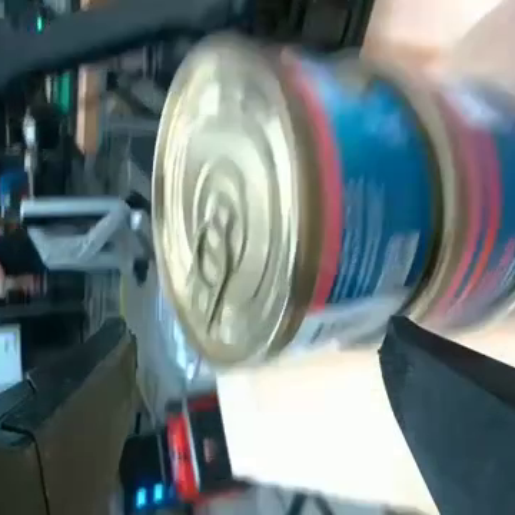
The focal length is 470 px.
1. How much should the claw move across and up or down to aim at the tuna tin at [298, 199]?
right 0.7 centimetres, up 3.5 centimetres
